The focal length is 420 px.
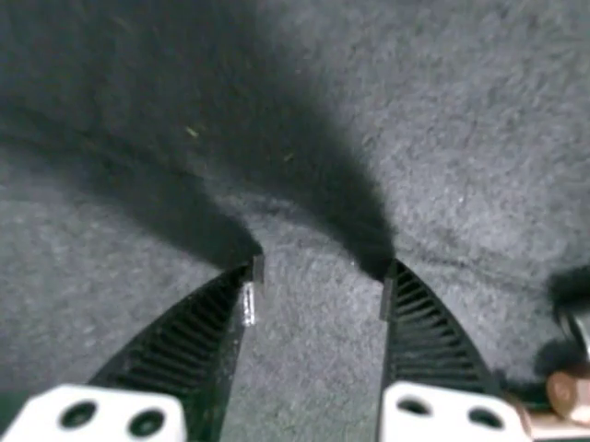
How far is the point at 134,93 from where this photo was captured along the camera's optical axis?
9.7cm

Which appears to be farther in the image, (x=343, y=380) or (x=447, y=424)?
(x=343, y=380)

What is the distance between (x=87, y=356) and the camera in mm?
137

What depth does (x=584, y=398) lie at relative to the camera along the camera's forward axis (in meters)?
0.124

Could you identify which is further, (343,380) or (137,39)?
(343,380)

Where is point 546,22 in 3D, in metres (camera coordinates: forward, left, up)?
(0.086, -0.054, 0.040)

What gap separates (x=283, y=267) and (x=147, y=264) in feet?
0.125

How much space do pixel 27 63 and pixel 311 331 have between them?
0.334ft

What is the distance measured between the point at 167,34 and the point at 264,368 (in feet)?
0.334

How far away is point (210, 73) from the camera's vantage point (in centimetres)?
9.4

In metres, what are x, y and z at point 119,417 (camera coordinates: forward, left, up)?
(0.070, 0.028, -0.033)

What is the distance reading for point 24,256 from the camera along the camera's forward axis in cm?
11.8

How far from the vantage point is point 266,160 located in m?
0.103

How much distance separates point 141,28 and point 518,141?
8.9cm

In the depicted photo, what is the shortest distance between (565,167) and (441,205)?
0.099 feet

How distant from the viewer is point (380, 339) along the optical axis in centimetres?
13.0

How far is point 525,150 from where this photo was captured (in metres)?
0.100

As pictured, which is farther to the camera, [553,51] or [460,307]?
[460,307]

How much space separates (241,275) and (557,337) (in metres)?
0.098

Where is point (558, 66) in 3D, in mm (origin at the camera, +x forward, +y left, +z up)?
(91, -59, 32)

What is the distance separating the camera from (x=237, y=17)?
0.088m
